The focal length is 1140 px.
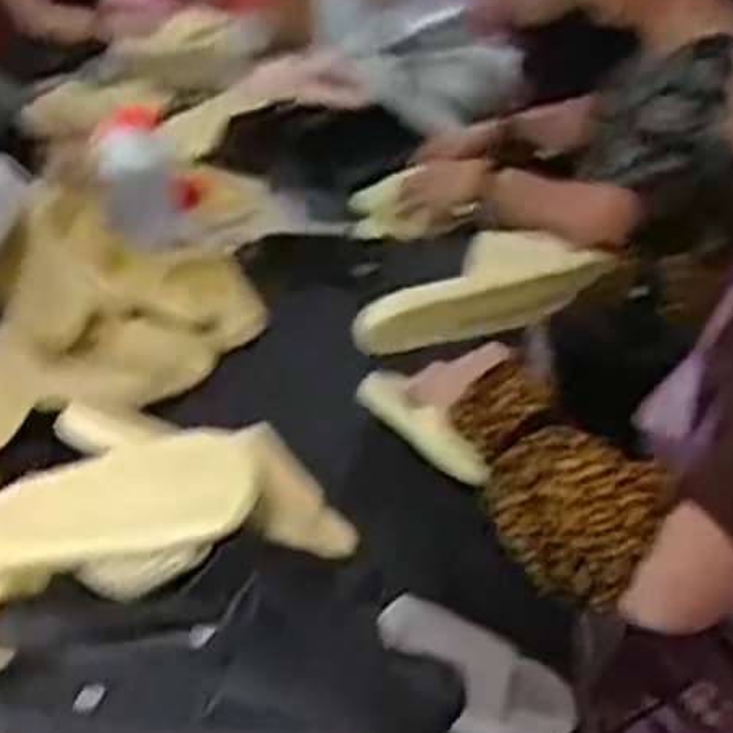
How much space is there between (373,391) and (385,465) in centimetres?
17.4

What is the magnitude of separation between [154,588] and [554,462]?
0.987 ft

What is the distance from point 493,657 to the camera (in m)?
0.77

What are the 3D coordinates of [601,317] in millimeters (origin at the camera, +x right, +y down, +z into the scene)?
(249, -52, 1203)

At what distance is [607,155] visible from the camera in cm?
166.3

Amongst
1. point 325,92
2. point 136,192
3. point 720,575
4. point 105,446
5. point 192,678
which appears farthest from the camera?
point 325,92

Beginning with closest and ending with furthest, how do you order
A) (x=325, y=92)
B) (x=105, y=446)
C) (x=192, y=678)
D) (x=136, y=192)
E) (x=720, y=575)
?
(x=192, y=678) → (x=720, y=575) → (x=105, y=446) → (x=136, y=192) → (x=325, y=92)

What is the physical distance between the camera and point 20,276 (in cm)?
118.9

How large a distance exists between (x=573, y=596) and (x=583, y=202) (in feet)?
2.69

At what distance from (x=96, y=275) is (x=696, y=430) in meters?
0.64

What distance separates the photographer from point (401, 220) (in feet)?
6.11

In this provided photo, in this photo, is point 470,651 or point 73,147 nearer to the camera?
point 470,651

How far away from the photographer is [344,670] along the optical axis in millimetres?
747

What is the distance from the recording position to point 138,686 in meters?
0.68

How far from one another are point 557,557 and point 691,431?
0.28 meters

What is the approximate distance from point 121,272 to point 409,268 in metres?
0.40

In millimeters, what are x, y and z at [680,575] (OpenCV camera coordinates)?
(217, 144, 769)

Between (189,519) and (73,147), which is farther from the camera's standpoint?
(73,147)

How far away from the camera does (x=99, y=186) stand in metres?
1.55

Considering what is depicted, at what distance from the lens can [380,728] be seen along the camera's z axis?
70.6cm

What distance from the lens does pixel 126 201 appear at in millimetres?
1550

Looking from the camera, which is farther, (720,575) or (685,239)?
(685,239)

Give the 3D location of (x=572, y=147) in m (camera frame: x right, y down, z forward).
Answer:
(0.298, -0.315, 1.655)
